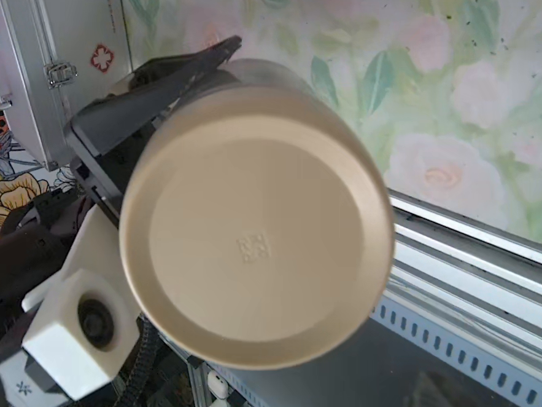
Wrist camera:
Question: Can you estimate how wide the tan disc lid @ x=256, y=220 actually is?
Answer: about 7.3 centimetres

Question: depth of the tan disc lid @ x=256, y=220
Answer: about 11.1 centimetres

